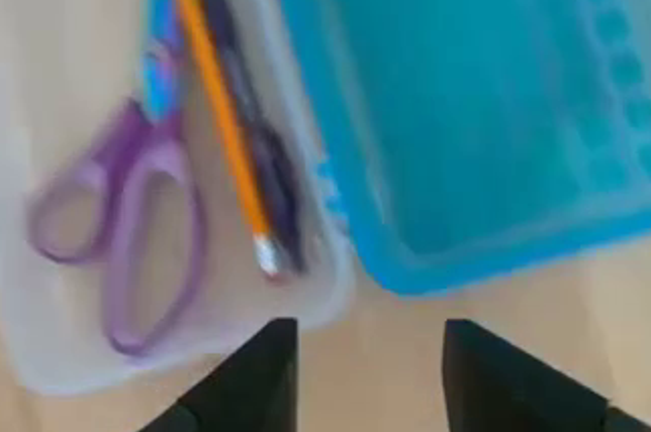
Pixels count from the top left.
**How far forward, along the gripper's axis, is the orange pencil from the tips of the jaws?
1: 68 millimetres
2: 145 millimetres**
2

**Work out how far left or right the scissors is from the claw.
1: right: 83 millimetres
2: left: 83 millimetres**
2

**how far forward must the claw go to be level with the scissors
1: 169 millimetres
2: 78 millimetres**
1

**Can you see if the orange pencil is left of the fingertips?
1: No
2: Yes**
2

